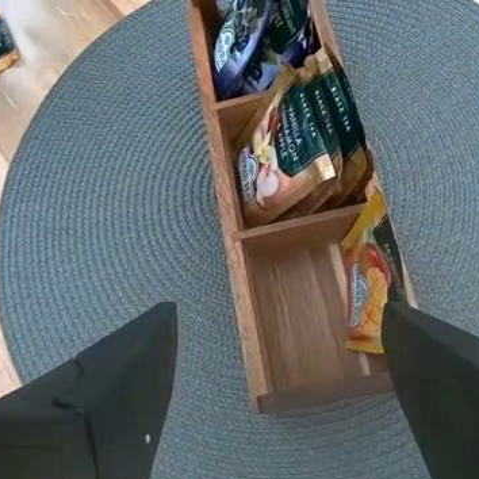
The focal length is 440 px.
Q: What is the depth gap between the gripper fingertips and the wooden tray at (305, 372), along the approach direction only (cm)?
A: roughly 9.4 cm
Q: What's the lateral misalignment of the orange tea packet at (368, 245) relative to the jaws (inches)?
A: 1.8 in right
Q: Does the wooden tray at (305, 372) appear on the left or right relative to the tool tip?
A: right
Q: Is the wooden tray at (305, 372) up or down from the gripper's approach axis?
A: down
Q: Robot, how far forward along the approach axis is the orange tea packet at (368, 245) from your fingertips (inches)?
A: roughly 3.6 in
